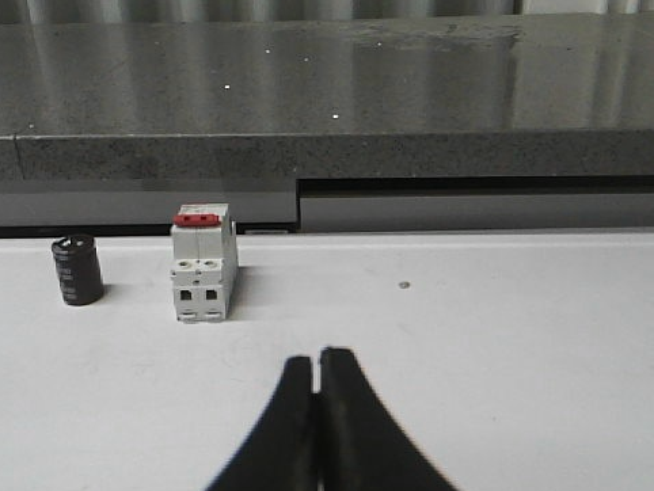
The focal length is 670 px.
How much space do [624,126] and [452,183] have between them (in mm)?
141

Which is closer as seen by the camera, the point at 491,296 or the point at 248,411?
the point at 248,411

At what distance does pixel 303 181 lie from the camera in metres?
0.59

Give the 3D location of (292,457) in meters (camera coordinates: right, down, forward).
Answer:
(-0.004, 0.025, 0.081)

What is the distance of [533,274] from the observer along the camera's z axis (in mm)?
522

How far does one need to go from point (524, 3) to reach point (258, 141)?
67.1 cm

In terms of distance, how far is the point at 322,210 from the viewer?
589 millimetres

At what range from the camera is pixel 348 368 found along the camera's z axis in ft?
0.35

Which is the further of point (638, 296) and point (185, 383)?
point (638, 296)

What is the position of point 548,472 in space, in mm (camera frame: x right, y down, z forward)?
(112, 114, 347)

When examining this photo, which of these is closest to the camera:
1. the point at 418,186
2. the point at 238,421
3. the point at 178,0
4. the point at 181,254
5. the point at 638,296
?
the point at 238,421

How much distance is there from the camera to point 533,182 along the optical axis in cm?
58.2

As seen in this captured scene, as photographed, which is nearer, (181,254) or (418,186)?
(181,254)

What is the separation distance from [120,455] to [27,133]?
1.027 feet

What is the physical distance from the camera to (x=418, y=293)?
0.50m

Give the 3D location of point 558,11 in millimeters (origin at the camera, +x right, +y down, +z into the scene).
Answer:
(356, -361, 1032)

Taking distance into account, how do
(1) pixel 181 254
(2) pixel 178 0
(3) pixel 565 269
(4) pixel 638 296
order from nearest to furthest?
(1) pixel 181 254
(4) pixel 638 296
(3) pixel 565 269
(2) pixel 178 0

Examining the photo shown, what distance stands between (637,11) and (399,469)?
112.5 centimetres

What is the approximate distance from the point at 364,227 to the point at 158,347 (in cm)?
22.5

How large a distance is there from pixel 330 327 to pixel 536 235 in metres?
0.23

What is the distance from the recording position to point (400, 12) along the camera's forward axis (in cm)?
103.3

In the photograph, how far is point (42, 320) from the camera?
47.8 centimetres

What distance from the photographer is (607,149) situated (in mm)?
534
